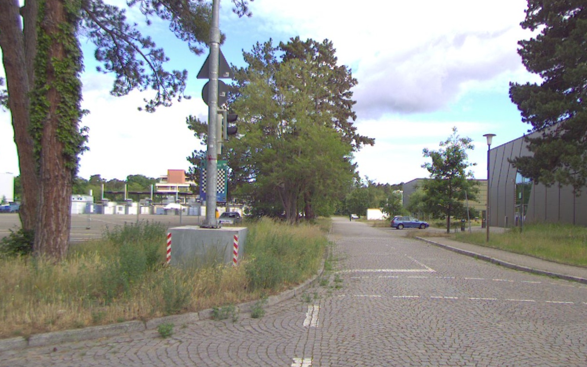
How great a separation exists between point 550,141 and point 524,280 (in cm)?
1571

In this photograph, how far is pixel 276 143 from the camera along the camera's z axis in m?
41.6

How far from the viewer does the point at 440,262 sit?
14.0 metres

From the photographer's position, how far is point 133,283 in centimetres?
772

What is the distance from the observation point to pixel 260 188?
44.2m

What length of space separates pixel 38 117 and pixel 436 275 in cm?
904

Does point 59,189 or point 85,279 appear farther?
point 59,189

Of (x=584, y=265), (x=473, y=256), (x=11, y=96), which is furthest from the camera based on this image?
(x=473, y=256)

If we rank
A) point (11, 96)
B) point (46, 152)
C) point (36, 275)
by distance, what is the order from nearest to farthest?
point (36, 275) < point (46, 152) < point (11, 96)

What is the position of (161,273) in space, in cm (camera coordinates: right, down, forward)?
(-194, 127, 698)

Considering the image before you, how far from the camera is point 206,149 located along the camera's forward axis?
9988 millimetres

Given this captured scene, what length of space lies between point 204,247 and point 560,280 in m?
8.22

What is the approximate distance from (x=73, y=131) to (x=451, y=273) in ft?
29.9

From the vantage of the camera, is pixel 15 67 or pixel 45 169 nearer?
pixel 45 169

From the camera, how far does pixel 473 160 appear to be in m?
35.0

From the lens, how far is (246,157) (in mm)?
40419

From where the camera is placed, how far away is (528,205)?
49059 mm

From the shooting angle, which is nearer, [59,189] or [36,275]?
[36,275]

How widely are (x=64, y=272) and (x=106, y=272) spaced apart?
66 centimetres

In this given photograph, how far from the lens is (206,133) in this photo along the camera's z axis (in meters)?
10.0

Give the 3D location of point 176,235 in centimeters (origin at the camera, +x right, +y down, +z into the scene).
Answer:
(-232, 99, 940)

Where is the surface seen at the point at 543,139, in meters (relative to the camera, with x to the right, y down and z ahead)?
(13.93, -2.38, 26.07)

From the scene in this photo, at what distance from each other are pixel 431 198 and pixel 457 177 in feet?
7.52
